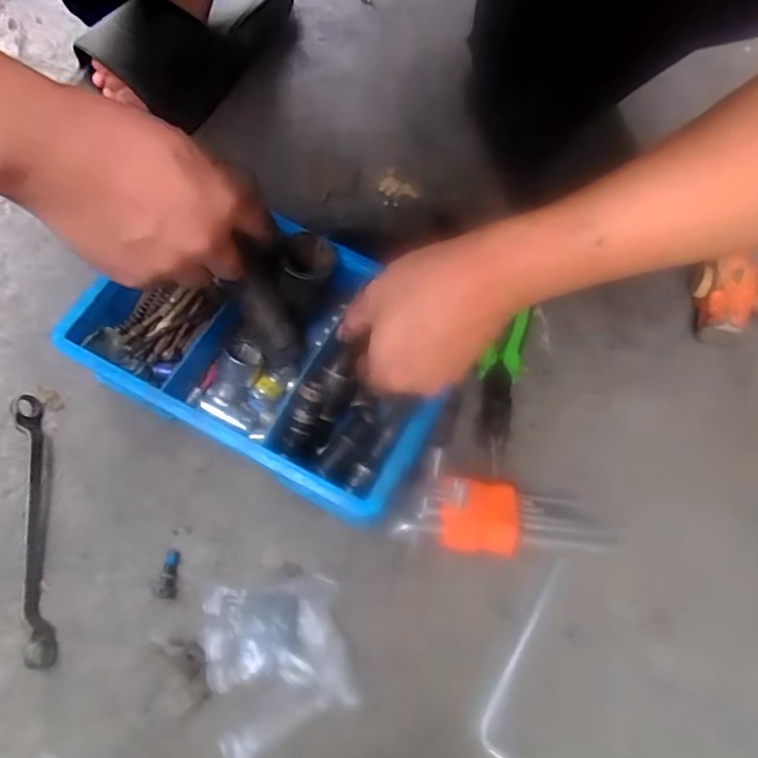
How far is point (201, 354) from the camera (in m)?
0.39
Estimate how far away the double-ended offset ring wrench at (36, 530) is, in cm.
40.8
